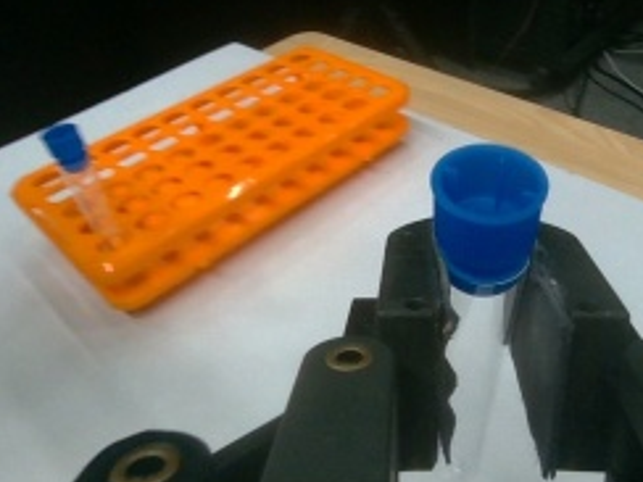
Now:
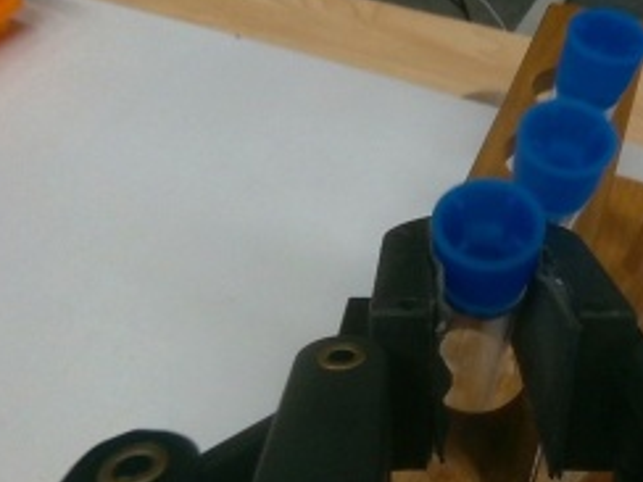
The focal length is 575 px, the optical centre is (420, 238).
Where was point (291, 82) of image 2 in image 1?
[622, 219]
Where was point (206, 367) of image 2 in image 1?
hidden
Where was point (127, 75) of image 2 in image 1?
hidden
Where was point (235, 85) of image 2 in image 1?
[576, 215]
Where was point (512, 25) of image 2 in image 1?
out of view
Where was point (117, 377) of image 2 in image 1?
[517, 443]
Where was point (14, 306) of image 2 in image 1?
hidden
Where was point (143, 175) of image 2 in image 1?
hidden
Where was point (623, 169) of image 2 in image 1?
out of view
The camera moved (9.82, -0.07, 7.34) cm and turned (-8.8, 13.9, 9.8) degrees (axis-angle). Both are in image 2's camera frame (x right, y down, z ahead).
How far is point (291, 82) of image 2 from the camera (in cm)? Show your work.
In image 1: (622, 219)
Lens distortion: small
With the camera's turn undone = (622, 219) rotated by (8.8, -13.9, -9.8) degrees = (464, 111)
Disparity in x = 464 - 291 = 173 px
Pixels from centre = 464 - 420 = 44 px
Depth = (focal length * move right - pixels from centre * move ahead) / disparity = (575 * 9.82 - 44 * 7.34) / 173 = (5646.5 - 322.96) / 173 = 5323.54 / 173 = 30.8 cm
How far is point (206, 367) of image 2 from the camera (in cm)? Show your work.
In image 1: hidden, so can't triangulate
Estimated depth ≈ 20.4 cm
